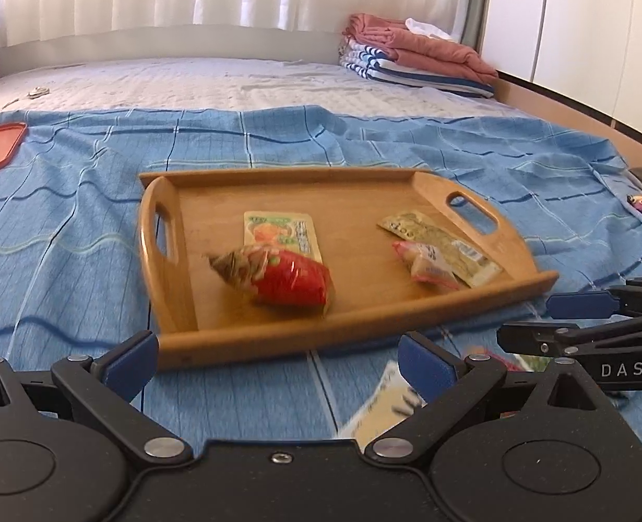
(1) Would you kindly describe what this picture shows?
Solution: Several small packets rest on a wooden tray with handles, set on a bed with blue fabric, while black gripper parts with blue pads occupy the foreground.
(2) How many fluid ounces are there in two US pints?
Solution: Two US pints contain 32 US fluid ounces.
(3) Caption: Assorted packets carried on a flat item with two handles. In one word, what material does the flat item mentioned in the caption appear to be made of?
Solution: Wood
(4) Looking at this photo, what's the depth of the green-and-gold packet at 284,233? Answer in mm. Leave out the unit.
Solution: 348
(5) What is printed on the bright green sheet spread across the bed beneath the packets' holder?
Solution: The sheet is blue, with thin lines.
